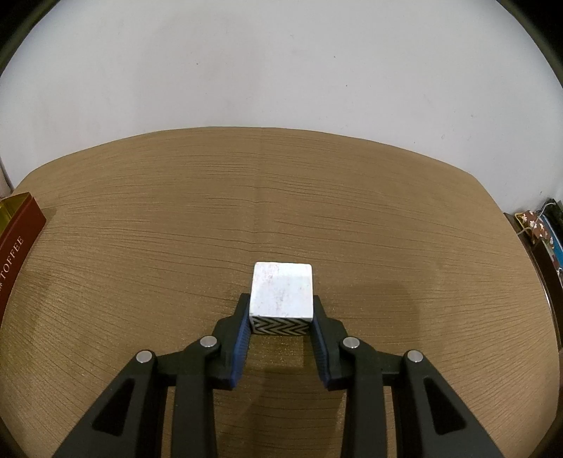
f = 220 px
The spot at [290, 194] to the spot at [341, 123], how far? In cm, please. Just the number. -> 20.5
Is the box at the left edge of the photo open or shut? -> It looks open, with its inside visible from above.
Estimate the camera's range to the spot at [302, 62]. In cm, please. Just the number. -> 23.4
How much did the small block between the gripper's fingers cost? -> The photo can't show what the block cost.
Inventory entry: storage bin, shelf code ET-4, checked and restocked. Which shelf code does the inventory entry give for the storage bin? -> The entry gives shelf code ET-4.
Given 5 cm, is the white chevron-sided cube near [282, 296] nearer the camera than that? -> no
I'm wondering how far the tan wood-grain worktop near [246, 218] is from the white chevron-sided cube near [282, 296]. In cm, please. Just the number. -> 9.4
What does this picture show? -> A black two-fingered gripper reaches over a brown wood-grain surface with a small white block between its fingertips, a dark red box at the left edge and a pale wall behind.
